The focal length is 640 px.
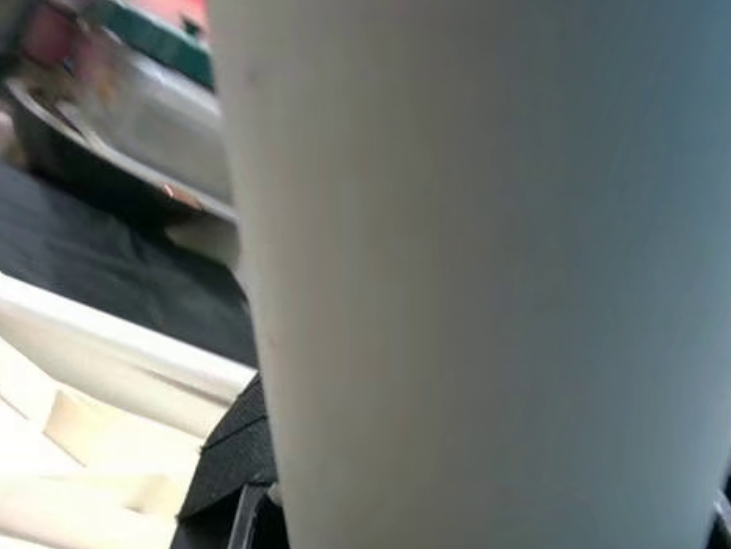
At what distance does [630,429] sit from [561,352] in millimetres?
11

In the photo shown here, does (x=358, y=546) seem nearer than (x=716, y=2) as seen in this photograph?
No

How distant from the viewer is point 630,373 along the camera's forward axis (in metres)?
0.049

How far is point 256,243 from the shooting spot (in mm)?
54

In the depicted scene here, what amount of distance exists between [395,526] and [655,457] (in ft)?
0.079

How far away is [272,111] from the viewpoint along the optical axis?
0.046m

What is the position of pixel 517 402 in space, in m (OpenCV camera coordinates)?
(0.012, 0.010, 0.050)

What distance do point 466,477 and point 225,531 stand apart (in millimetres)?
30

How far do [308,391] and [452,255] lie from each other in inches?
0.79

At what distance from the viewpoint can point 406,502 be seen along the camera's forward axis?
5.7 centimetres

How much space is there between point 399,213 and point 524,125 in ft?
0.034

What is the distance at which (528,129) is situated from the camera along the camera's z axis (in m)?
0.040

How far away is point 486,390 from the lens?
5.0 centimetres

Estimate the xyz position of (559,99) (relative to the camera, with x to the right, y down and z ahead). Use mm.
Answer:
(12, -11, 39)

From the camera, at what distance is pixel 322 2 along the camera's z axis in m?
0.040

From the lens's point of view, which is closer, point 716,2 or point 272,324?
point 716,2

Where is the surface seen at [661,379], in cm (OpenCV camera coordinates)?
(2.4, 0.8, 5.0)

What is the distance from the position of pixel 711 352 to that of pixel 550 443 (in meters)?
0.015

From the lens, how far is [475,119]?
0.040 metres

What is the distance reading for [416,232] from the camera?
4.5 centimetres
